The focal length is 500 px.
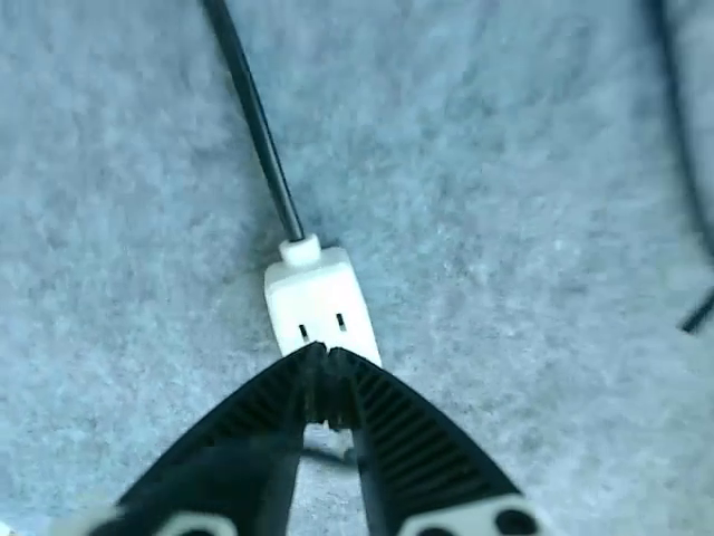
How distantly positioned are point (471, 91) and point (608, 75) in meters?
0.038

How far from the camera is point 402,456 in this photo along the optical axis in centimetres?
9.4

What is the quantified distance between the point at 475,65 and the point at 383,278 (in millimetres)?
72

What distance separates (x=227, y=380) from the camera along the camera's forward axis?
19.1 cm

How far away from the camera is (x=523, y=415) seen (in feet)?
0.647

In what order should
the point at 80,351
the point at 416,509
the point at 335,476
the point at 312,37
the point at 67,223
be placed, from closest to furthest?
1. the point at 416,509
2. the point at 312,37
3. the point at 67,223
4. the point at 80,351
5. the point at 335,476

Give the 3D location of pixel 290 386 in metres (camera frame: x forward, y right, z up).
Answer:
(0.109, -0.017, -0.026)

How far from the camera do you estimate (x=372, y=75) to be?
14.1cm

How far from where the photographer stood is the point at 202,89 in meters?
0.144

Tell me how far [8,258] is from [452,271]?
149mm

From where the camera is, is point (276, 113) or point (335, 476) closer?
point (276, 113)

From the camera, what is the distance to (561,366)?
18.7cm

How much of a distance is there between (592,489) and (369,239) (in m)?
0.150

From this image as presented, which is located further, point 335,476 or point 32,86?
point 335,476

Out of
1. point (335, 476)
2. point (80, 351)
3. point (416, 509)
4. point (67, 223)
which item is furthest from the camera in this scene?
point (335, 476)

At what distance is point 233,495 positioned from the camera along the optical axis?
82 millimetres

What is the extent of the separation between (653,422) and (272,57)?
7.55 inches

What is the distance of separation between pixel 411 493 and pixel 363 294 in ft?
0.306

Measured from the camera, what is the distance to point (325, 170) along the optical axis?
154 mm

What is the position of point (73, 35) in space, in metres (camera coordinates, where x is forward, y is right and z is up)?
(0.138, -0.081, 0.064)

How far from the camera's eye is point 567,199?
157 millimetres

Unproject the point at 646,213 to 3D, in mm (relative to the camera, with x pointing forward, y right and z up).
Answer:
(159, 87, 17)
